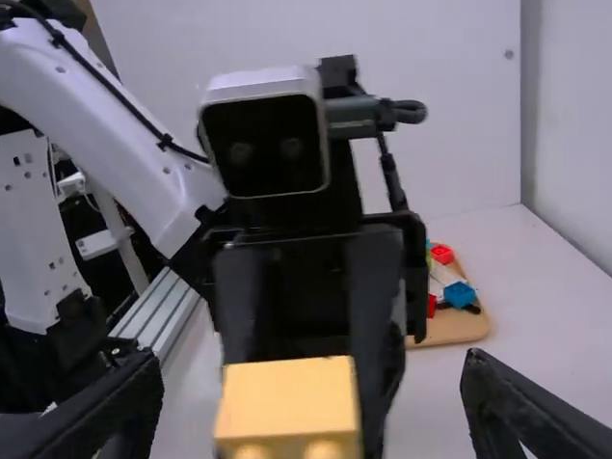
The z-distance from the camera to the surface at [533, 162] is 78.9 cm.
In this photo, of the surface at [355, 29] and the surface at [36, 97], the one closer to the camera is the surface at [36, 97].
Seen from the camera, the surface at [11, 276] lies at a depth of 35.3 cm.
The surface at [585, 349] is at a depth of 44.3 cm.
The surface at [269, 293] and the surface at [188, 380] differ in depth, and the closer of them is the surface at [269, 293].
